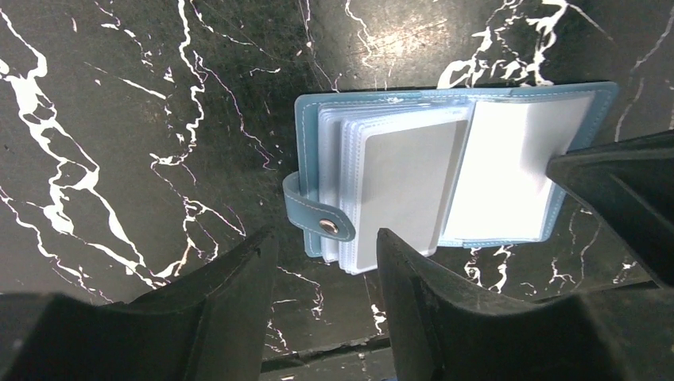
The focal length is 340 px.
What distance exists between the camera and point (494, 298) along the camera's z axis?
0.245ft

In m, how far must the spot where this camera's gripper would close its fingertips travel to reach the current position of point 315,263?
0.08

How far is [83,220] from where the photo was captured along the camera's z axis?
0.19m

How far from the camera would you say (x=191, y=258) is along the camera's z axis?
213 millimetres

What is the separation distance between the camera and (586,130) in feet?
0.60

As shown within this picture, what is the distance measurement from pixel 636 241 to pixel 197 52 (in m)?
0.21

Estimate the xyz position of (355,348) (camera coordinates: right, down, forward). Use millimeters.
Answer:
(22, 138, 306)

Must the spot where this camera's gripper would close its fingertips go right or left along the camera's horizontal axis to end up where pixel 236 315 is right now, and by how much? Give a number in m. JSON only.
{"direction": "left", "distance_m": 0.022}

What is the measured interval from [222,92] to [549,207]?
19.7 cm

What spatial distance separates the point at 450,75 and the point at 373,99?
3.7 cm

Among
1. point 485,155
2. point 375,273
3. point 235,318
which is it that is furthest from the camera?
point 375,273

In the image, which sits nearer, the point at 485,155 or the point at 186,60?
the point at 186,60

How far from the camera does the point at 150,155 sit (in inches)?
6.58

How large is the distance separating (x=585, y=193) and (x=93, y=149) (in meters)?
0.24

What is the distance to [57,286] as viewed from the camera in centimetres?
21.6

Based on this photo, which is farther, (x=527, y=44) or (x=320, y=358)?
(x=320, y=358)

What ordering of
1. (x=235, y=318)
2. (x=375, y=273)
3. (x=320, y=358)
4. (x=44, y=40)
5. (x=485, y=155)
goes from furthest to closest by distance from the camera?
(x=320, y=358)
(x=375, y=273)
(x=485, y=155)
(x=44, y=40)
(x=235, y=318)

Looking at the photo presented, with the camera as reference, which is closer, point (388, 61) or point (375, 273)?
point (388, 61)

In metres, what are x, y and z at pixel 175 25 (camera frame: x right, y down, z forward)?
(-0.061, -0.067, 0.134)

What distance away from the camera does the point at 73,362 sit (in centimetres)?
3.7

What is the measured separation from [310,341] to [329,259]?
0.11 meters

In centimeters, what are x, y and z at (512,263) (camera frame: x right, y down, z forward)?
(13.2, 5.1, 24.9)

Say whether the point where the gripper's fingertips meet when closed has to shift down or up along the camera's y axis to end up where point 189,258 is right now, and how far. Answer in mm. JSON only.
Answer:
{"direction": "down", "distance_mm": 22}

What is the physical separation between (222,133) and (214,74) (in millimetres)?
29

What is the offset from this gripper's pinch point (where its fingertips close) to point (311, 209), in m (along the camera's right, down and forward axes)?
(-0.007, -0.011, 0.007)

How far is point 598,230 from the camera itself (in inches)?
9.27

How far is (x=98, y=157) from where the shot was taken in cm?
16.5
